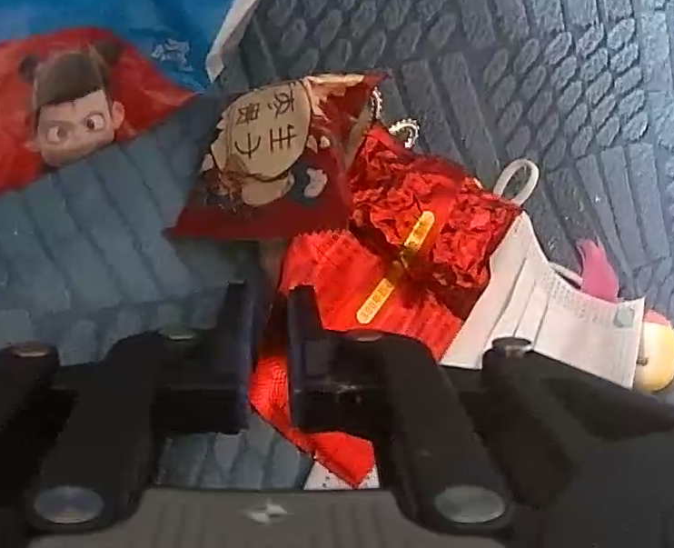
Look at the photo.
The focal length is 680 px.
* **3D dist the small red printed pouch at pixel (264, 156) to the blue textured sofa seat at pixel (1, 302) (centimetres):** 8
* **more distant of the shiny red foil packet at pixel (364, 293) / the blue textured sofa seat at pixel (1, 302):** shiny red foil packet
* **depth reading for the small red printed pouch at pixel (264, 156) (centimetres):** 19
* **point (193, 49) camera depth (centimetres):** 19
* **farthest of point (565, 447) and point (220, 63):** point (220, 63)
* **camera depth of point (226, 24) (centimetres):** 18
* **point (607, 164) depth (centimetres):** 27
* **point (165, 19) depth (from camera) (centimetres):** 18
